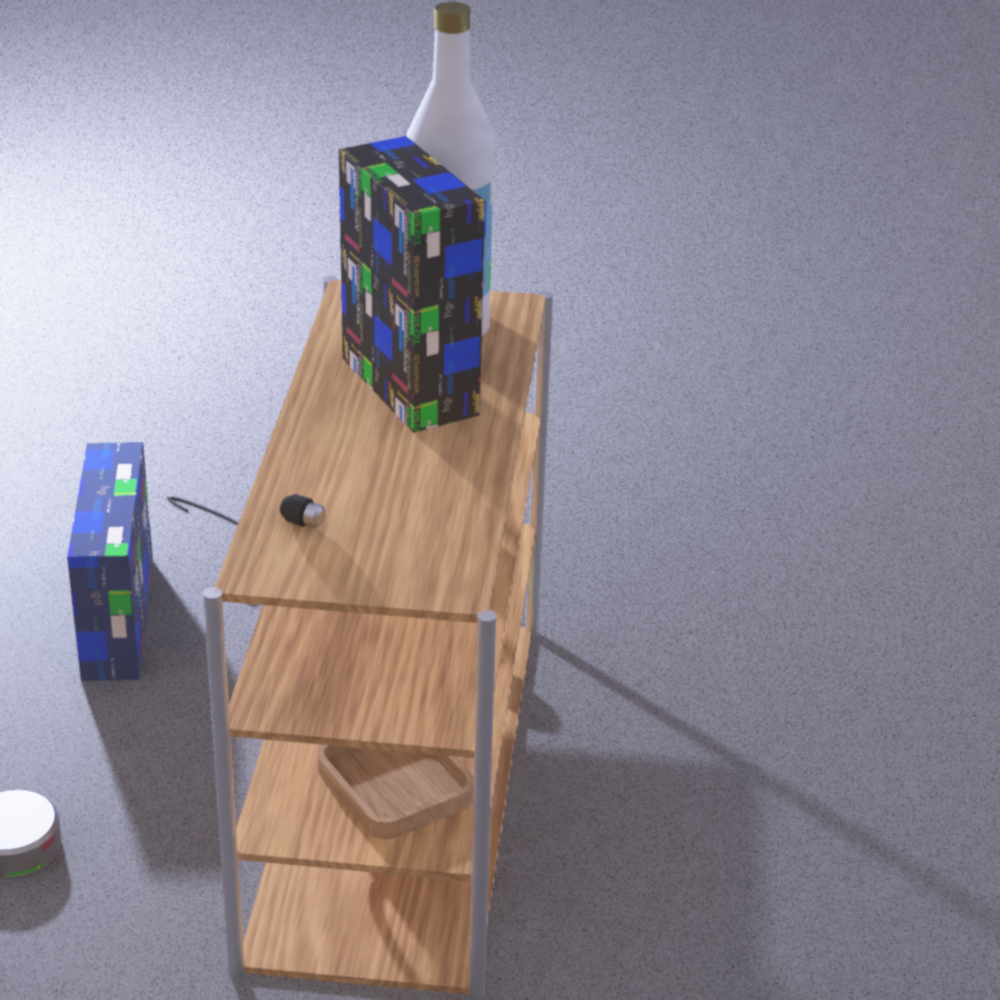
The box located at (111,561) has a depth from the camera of 6.6 feet.
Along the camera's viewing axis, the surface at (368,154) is 5.6 feet out.
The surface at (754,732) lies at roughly 6.7 feet from the camera.
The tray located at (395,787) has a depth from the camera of 5.8 feet.
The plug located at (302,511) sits 5.3 feet from the camera.
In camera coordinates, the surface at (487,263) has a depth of 6.1 feet.
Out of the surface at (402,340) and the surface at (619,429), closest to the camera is the surface at (402,340).
